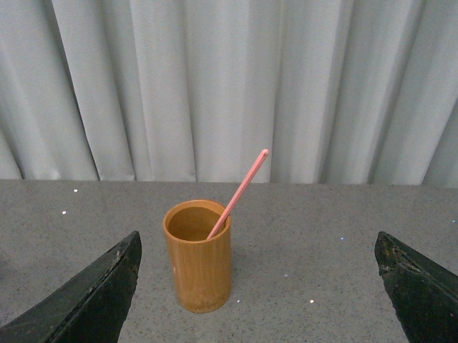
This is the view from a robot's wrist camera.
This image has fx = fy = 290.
Moving straight along its axis, the tool tip reaches the level of the holder at pixel <198, 256> after 15.4 cm.
I need to move sideways to line up with the holder at pixel <198, 256>, and the move is 4.3 cm to the left.
Measured in the wrist cam image, the holder at pixel <198, 256>'s vertical distance from the end effector's aim line is 16.9 cm down.
In camera coordinates, the chopstick at pixel <240, 191> has a depth of 30.2 cm.
